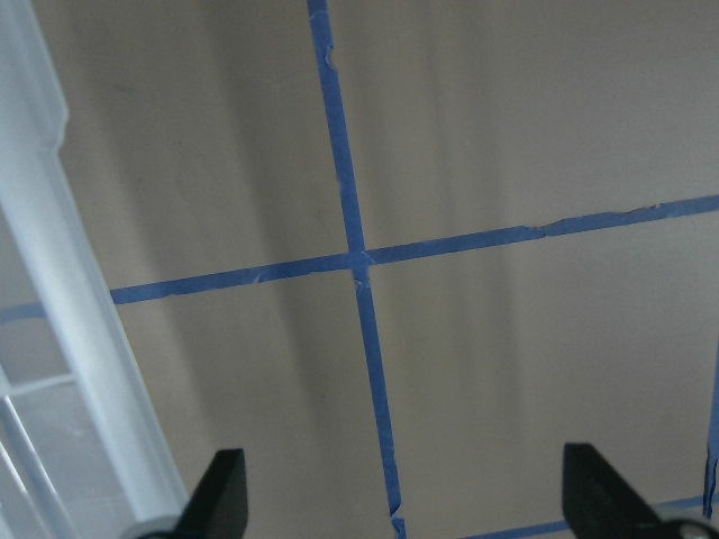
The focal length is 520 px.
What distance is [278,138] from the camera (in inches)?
11.44

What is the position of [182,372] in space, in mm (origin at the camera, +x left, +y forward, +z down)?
(115, 335, 66)

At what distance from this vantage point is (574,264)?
1.079 feet

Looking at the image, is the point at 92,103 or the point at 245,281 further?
the point at 245,281

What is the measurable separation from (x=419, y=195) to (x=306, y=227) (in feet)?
0.227

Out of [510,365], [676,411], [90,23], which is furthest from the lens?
[676,411]

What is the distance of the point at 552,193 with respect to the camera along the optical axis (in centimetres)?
31.2

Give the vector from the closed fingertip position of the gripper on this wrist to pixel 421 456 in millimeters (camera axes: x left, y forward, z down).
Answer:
(-31, 211, 75)

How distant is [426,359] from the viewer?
0.344 meters

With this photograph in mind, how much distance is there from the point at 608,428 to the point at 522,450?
0.063 meters

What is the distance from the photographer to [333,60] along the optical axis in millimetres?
279

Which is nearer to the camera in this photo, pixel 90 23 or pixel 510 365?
pixel 90 23

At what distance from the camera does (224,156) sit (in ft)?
0.957

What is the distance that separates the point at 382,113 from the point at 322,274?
0.100 m

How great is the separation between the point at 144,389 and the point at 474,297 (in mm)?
220

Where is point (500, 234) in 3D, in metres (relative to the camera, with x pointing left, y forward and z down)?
(-0.084, 0.318, -0.022)

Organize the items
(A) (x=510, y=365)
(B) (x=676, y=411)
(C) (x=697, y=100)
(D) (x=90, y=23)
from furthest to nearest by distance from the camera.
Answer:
(B) (x=676, y=411) → (A) (x=510, y=365) → (C) (x=697, y=100) → (D) (x=90, y=23)

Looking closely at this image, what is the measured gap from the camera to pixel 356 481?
37.4cm

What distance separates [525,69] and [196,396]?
0.283 metres

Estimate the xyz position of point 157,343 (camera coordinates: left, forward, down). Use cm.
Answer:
(12.8, 32.7, 4.6)

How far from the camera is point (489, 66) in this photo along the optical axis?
28.6 cm

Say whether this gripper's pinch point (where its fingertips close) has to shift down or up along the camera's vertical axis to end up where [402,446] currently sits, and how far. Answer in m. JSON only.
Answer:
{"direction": "down", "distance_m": 0.066}

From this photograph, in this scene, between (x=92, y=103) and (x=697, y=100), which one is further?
(x=697, y=100)

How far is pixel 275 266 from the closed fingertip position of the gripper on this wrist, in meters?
0.178

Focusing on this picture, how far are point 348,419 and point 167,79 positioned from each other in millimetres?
237

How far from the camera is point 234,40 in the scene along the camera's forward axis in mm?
273

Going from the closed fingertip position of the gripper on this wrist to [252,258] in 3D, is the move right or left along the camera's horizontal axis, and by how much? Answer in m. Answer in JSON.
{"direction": "left", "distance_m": 0.077}
